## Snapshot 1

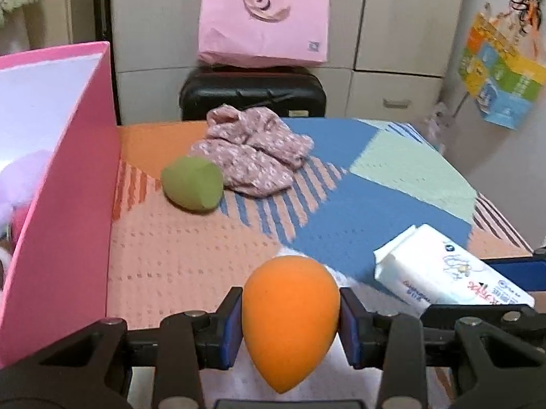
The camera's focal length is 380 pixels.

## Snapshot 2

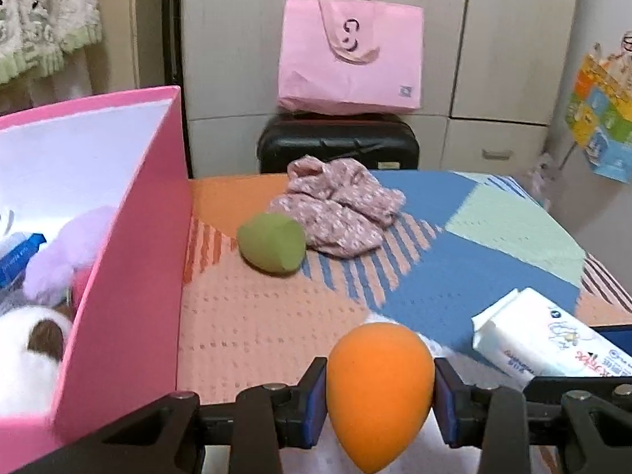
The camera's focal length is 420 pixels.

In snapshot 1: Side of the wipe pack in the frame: right.
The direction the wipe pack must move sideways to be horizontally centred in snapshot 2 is left.
